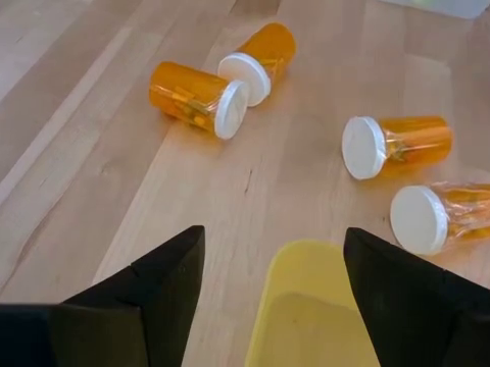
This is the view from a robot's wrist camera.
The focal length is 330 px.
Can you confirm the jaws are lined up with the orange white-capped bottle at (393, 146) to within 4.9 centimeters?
No.

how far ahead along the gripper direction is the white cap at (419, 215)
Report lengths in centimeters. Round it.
Roughly 10 centimeters.

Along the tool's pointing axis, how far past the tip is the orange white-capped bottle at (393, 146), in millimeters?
Roughly 131 millimeters.

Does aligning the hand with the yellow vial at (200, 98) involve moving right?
No.

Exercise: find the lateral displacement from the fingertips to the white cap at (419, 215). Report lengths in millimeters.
Right: 101 millimeters.

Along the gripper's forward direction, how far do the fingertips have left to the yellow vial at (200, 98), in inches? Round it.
Roughly 6 inches.

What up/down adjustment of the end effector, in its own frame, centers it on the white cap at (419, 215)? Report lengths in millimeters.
Down: 34 millimeters.

